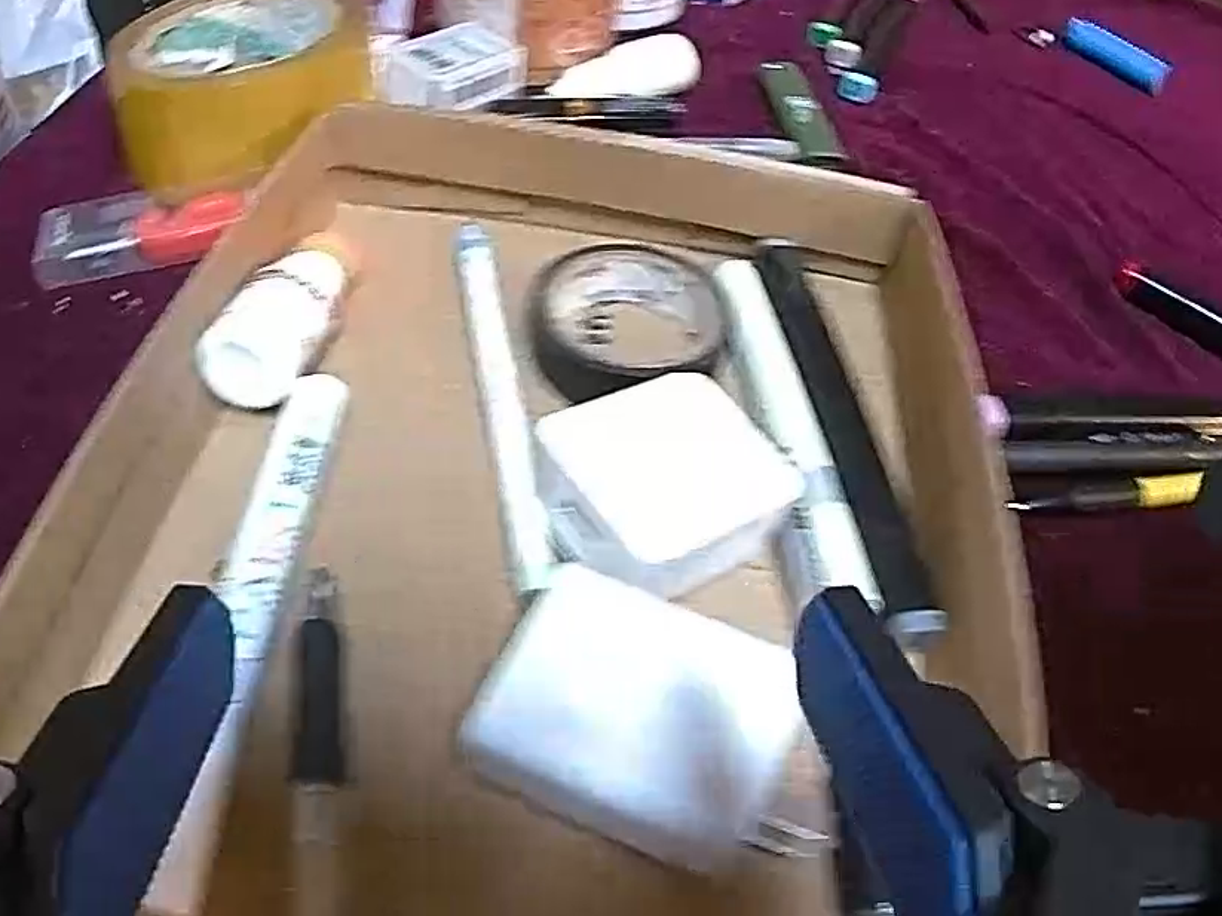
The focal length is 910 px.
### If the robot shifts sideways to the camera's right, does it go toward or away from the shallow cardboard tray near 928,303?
Toward.

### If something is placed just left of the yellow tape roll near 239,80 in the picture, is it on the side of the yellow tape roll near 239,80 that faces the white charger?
No.

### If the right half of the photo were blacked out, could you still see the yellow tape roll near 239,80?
Yes.

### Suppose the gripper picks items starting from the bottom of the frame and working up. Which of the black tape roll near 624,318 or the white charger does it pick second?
The black tape roll.

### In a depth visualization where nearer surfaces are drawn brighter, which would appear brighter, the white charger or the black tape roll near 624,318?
The white charger.

